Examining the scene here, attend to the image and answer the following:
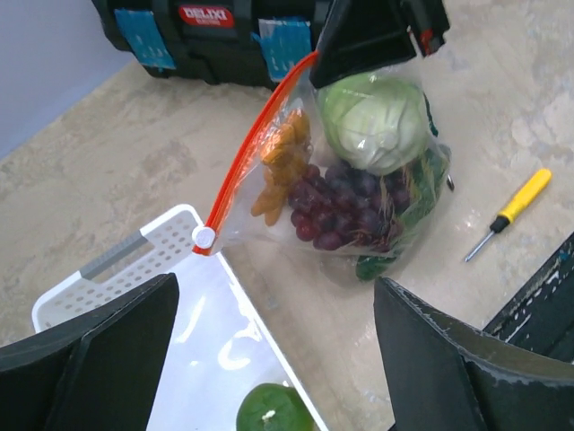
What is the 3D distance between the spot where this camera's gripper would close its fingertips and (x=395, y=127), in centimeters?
20.5

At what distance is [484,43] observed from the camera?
54.9cm

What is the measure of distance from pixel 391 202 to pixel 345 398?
0.21 m

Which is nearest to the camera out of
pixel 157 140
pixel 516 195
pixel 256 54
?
pixel 516 195

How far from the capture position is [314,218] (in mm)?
347

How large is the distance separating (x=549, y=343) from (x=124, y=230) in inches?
20.79

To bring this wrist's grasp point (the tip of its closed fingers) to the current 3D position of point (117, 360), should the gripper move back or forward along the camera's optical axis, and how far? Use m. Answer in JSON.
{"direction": "back", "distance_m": 0.052}

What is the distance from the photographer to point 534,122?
0.48m

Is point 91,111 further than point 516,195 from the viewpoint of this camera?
Yes

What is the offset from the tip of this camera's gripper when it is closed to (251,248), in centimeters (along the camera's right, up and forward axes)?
(-4.0, -1.6, 34.3)

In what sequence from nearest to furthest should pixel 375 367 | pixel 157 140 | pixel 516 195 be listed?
pixel 375 367 → pixel 516 195 → pixel 157 140

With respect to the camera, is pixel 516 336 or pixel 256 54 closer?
pixel 516 336

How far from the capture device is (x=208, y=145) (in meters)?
0.58

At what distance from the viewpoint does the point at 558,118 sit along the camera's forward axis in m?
0.47

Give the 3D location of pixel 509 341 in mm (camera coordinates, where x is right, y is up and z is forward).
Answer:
(224, -126, 381)

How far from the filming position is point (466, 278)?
16.47 inches

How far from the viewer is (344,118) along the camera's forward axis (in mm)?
316

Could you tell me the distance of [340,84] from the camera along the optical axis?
1.054 feet

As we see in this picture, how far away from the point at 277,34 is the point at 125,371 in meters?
0.43

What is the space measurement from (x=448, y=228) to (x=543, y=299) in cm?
11.8

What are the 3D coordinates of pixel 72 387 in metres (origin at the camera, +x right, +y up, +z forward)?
(-0.043, -0.034, 0.077)

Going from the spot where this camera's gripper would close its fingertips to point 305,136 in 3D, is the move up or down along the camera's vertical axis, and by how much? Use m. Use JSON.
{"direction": "up", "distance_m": 0.090}

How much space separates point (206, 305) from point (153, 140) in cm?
28.9

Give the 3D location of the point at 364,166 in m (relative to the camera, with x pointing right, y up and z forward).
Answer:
(0.064, 0.041, 0.321)

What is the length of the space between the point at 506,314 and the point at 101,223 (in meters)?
0.53

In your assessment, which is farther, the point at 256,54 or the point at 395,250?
the point at 256,54

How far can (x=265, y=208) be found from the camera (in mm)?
319
